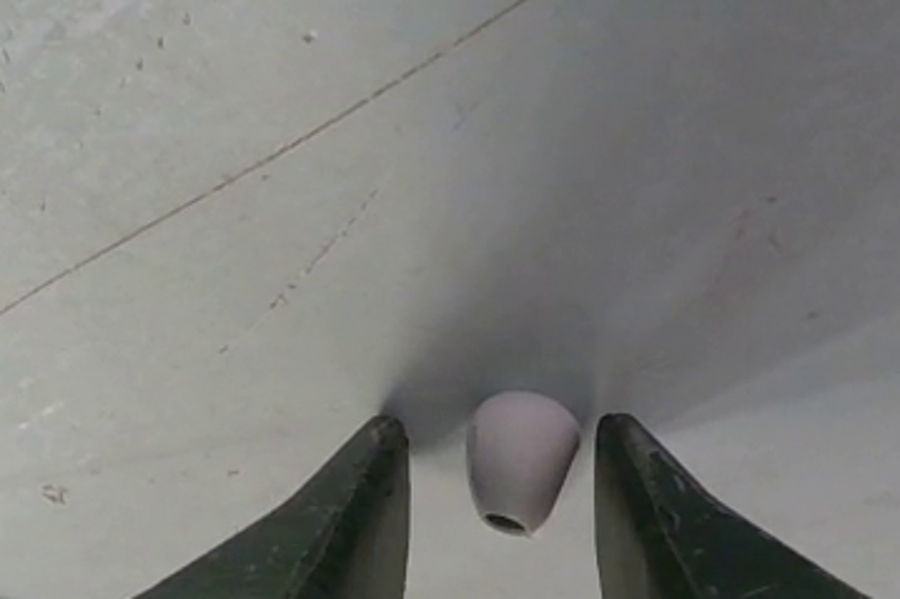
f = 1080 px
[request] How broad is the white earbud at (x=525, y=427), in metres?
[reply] It measures about 0.014 metres.
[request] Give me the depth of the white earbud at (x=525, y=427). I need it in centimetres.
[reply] Roughly 14.3 centimetres from the viewpoint.
